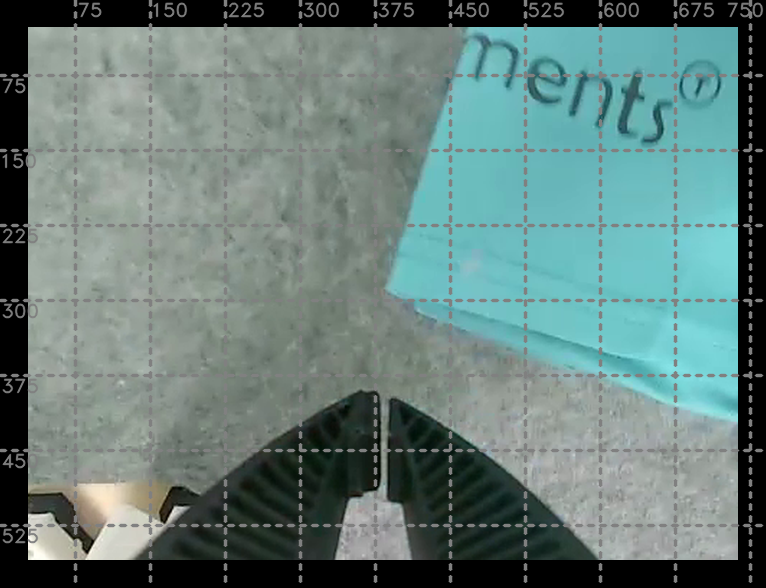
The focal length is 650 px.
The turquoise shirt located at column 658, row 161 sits 18 centimeters from the camera.
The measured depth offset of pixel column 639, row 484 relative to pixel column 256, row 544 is 18 centimeters.
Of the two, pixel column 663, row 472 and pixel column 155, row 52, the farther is pixel column 663, row 472.
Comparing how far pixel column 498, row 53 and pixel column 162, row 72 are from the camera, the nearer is pixel column 498, row 53.
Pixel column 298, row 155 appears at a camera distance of 23 centimeters.
